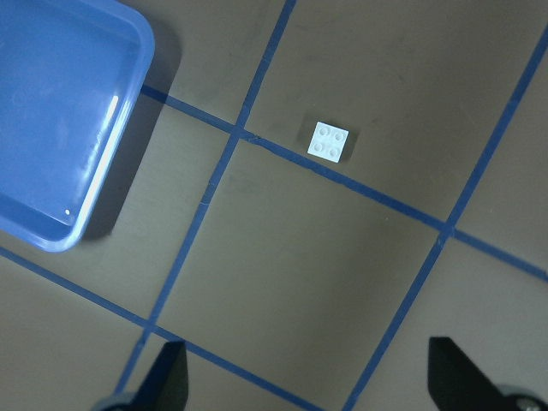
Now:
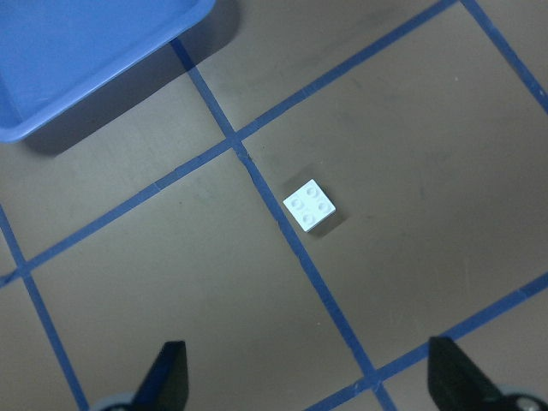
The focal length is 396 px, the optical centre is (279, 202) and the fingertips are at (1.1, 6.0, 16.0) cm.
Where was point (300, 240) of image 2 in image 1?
[336, 170]
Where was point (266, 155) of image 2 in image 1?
[269, 126]
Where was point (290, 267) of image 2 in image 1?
[341, 194]
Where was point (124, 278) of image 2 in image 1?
[230, 280]
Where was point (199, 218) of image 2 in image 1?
[254, 204]
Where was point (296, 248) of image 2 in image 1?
[337, 178]
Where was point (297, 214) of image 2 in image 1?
[324, 154]
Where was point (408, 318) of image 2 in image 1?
[446, 172]
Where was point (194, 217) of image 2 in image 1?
[250, 205]
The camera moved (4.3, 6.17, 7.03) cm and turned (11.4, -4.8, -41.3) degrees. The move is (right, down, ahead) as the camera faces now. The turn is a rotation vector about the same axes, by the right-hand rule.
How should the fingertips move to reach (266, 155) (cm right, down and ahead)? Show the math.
Same point in image 1: (269, 126)
Lens distortion: small
Without the rotation = (269, 126) rotated by (-11.4, 4.8, 41.3) degrees = (324, 223)
Disparity in y = 223 - 155 = 68 px
Pixels from centre = 223 - 202 = 21 px
Depth = (focal length · move down - pixels from centre · move ahead) / disparity = (396 · 6.17 - 21 · 7.03) / 68 = (2443.32 - 147.63) / 68 = 2295.69 / 68 = 33.8 cm
Right of the camera = (x - centre x) · depth / focal length = (266 - 279) · 33.8 / 396 = -1.1 cm
Down from the camera = (y - centre y) · depth / focal length = (155 - 202) · 33.8 / 396 = -4.0 cm
From the fingertips = (right, down, depth) - fingertips = (-1.1, -4.0, 33.8) - (1.1, 6.0, 16.0) = (-2.2, -10.0, 17.8) cm
Between the fingers? no
